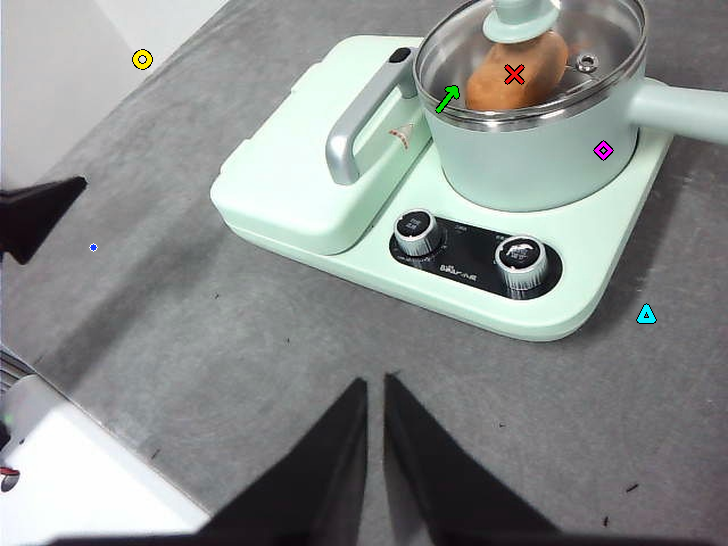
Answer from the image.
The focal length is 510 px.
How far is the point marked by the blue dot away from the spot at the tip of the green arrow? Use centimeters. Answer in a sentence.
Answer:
Between the point marked by the blue dot and the spot at the tip of the green arrow, the distance is 48.6 cm.
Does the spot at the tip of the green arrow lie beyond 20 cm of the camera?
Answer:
yes
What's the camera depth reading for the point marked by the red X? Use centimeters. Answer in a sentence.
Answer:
The picture puts the point marked by the red X at a depth of 35.7 cm.
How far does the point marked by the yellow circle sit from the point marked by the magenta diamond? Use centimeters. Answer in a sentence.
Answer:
The point marked by the yellow circle lies at a distance from the point marked by the magenta diamond of about 149.3 cm.
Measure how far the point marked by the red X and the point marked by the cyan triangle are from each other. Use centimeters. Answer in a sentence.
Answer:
distance from the point marked by the red X to the point marked by the cyan triangle is roughly 19.4 cm
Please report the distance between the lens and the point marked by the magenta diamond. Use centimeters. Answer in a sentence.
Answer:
The point marked by the magenta diamond sits 35.1 cm from the camera.
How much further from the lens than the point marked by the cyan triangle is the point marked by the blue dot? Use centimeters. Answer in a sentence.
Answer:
How much farther the point marked by the blue dot is than the point marked by the cyan triangle from the camera: 26.3 cm.
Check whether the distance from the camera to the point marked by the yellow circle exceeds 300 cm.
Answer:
no
